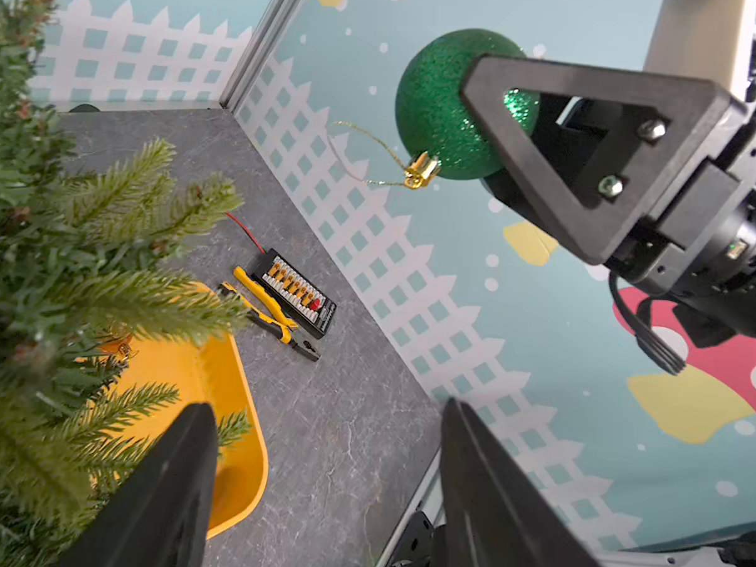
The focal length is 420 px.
Question: left or right for the glittery green ball
Answer: right

Question: Give the along-axis distance from the fingertip plane to the glittery green ball. Use m. Leave out the unit.
Answer: 0.101

Question: In the tool frame, what's the up-or-down component of the offset to the glittery green ball from the tool axis in m?
Answer: 0.049 up

